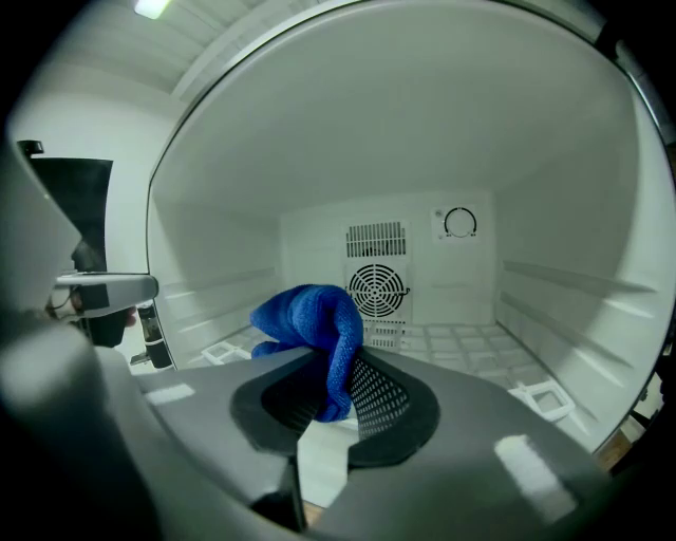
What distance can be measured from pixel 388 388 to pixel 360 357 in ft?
0.080

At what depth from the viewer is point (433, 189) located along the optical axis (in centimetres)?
18.3

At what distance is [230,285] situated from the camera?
0.196 meters

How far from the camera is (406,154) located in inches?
4.52

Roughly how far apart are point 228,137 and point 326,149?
0.234 ft

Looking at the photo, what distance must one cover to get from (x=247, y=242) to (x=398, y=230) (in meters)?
0.225

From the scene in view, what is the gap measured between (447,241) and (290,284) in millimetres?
265

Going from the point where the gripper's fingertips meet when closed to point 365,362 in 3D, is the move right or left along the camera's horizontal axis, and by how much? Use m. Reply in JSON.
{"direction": "right", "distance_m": 0.021}

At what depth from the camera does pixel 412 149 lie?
106mm

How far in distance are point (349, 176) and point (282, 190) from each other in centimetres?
8.1

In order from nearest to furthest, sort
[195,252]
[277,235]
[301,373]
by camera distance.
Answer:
[301,373] → [195,252] → [277,235]

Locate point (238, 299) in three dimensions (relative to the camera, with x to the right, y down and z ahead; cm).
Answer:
(-14.9, 4.7, 20.6)

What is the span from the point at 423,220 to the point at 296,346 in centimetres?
21.1

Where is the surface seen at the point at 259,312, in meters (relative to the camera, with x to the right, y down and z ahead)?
(-0.062, 0.034, 0.112)

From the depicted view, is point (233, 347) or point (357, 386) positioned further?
point (233, 347)

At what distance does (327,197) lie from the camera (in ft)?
0.712

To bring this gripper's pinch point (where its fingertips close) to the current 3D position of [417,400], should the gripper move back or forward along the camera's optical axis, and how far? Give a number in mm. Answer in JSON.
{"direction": "back", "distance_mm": 60}

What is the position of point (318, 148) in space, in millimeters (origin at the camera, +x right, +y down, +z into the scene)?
(-17, -91, 105)

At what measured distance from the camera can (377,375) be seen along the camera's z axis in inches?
2.76

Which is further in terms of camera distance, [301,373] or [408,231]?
[408,231]

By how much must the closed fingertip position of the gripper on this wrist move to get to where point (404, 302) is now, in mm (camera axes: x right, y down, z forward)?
(98, -2, 113)

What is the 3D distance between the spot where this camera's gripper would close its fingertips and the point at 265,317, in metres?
0.051

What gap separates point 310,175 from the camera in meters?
0.149

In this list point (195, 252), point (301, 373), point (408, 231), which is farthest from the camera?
point (408, 231)

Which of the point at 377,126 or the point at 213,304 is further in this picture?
the point at 213,304

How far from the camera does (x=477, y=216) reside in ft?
0.560

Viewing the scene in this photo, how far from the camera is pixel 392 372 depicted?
2.57 inches
